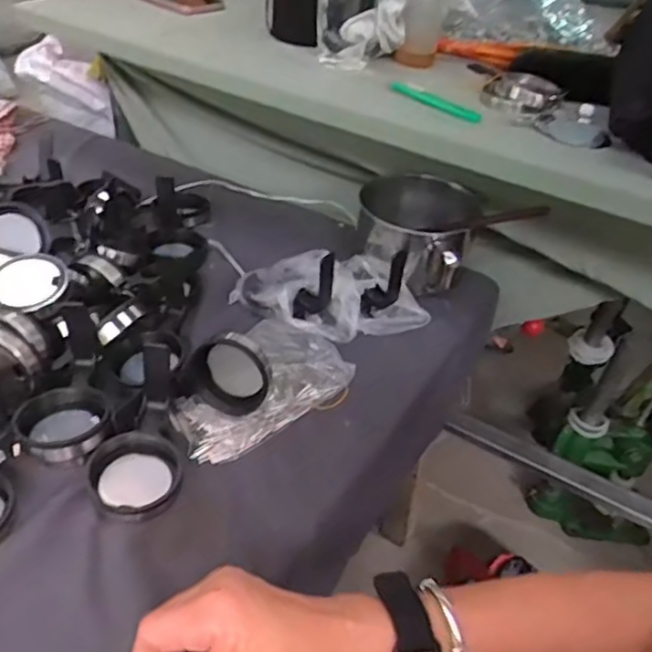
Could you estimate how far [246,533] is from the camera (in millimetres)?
469

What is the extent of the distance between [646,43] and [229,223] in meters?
0.503

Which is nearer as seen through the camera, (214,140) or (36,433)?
(36,433)

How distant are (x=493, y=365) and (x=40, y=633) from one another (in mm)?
1027

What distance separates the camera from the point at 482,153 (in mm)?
627

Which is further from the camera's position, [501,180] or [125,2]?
[125,2]

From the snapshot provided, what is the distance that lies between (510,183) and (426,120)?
115 millimetres

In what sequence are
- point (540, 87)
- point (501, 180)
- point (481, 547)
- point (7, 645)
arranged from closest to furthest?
point (7, 645)
point (501, 180)
point (540, 87)
point (481, 547)

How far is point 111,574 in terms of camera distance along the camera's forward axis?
1.467 feet

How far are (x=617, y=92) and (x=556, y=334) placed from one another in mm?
687

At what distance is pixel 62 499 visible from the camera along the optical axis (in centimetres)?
49.6

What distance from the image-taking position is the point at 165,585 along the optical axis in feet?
1.436

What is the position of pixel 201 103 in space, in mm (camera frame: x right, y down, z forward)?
(-180, -321, 920)

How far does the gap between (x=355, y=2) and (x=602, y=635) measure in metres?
0.658

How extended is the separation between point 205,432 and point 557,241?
0.447m

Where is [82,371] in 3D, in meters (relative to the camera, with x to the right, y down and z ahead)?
(-0.217, 0.040, 0.569)

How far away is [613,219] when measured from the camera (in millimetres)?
599

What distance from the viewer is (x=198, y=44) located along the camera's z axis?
870 millimetres

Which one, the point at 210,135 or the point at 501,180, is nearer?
the point at 501,180

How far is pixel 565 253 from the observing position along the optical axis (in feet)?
2.430

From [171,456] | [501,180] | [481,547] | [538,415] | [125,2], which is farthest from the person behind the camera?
[538,415]

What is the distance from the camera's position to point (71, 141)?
38.25 inches

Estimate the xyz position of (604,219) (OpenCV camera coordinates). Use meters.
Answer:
(0.262, -0.100, 0.601)
